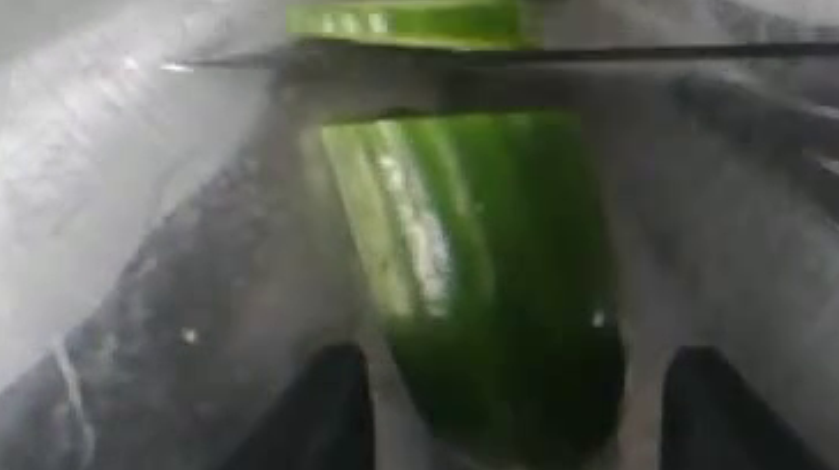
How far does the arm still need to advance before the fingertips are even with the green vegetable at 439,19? Approximately 1.4 cm.
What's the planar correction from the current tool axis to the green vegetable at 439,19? Left by 0.8 cm; up by 4.1 cm.
